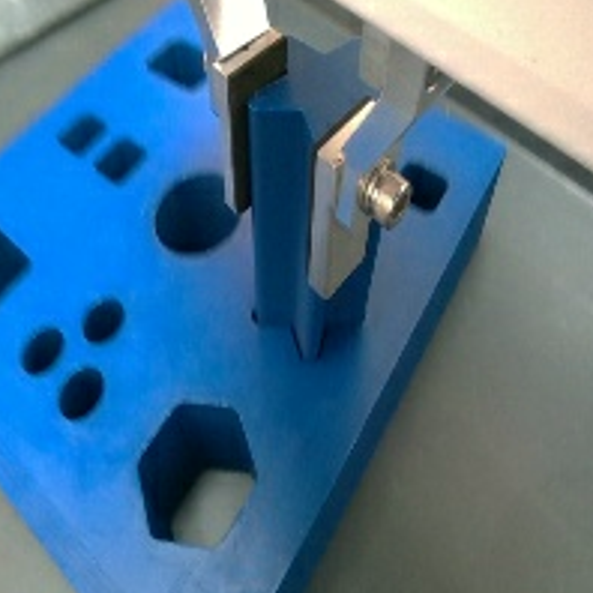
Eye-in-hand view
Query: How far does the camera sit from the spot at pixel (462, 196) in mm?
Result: 222 millimetres
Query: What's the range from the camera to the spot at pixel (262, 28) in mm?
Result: 135 millimetres
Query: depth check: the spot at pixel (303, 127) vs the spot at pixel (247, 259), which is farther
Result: the spot at pixel (247, 259)
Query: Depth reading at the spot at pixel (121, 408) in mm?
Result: 177 millimetres
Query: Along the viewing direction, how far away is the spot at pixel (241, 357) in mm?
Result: 186 millimetres
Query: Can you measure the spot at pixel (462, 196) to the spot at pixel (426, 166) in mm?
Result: 22 millimetres
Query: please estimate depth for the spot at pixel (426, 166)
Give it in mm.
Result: 233 millimetres
